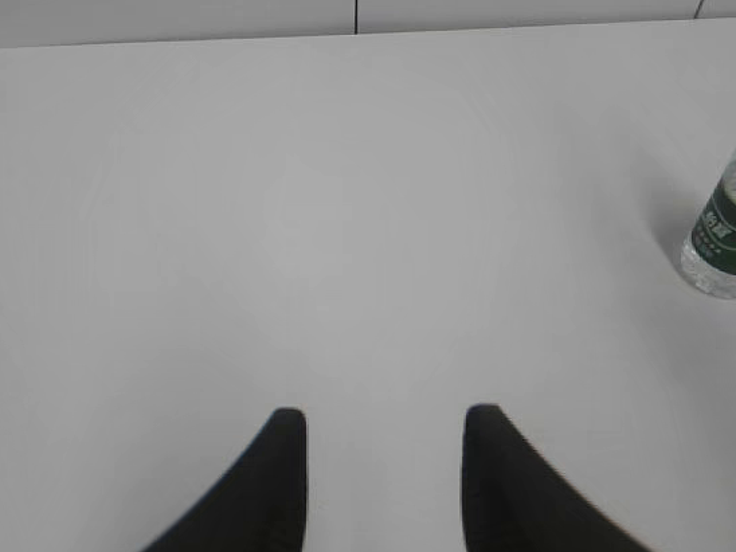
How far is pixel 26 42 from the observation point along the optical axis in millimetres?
615

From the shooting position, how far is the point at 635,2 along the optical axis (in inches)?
25.33

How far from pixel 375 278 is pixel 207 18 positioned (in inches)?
13.14

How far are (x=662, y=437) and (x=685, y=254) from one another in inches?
5.19

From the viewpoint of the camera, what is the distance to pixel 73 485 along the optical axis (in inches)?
13.82

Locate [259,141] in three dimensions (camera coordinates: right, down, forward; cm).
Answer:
(-8.9, -11.0, 54.0)

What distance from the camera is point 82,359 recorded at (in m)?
0.400

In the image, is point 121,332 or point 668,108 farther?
point 668,108

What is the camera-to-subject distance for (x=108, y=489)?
0.350 metres

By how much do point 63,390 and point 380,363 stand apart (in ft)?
0.604

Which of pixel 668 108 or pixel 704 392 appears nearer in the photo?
pixel 704 392

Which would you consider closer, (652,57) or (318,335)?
(318,335)

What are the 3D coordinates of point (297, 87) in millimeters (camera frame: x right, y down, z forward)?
(-63, -169, 590)

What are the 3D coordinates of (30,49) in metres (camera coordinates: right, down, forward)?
(-0.317, -0.213, 0.625)

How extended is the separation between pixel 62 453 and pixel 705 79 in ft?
1.946

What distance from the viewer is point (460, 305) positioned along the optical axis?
43.0cm

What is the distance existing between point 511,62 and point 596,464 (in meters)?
0.397

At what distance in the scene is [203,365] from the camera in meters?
0.399

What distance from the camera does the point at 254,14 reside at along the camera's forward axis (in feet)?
2.024

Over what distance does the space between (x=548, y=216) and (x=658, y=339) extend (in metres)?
0.120

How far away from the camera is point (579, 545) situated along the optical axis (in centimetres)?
7.6
